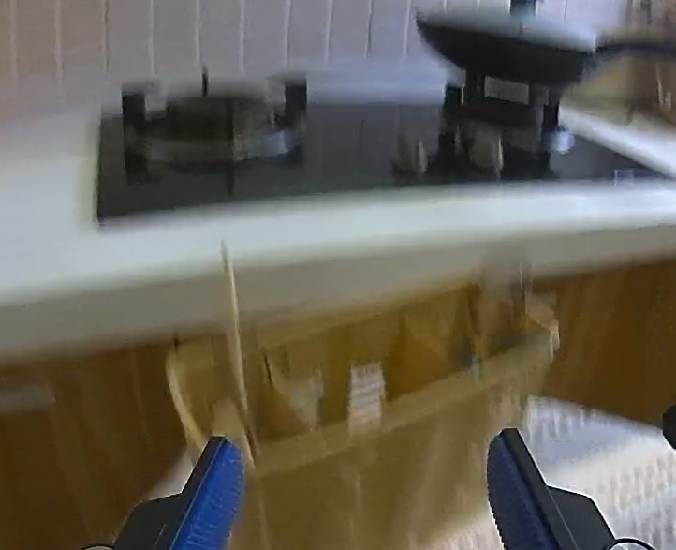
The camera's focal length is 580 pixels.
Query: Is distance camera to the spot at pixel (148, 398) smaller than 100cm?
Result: yes
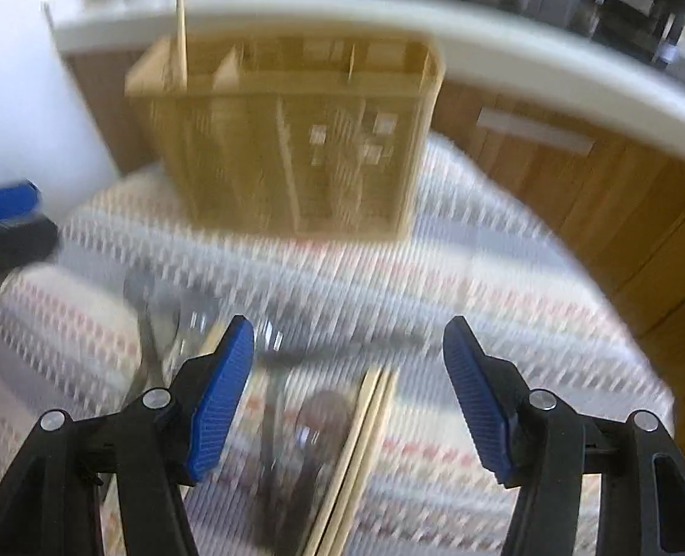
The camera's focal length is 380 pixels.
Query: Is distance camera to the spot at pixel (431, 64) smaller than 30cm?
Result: yes
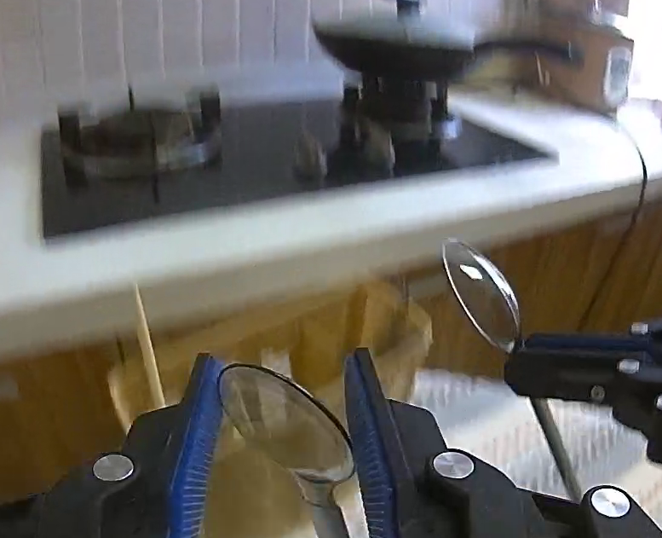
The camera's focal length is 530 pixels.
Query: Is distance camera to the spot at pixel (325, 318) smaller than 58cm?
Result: yes
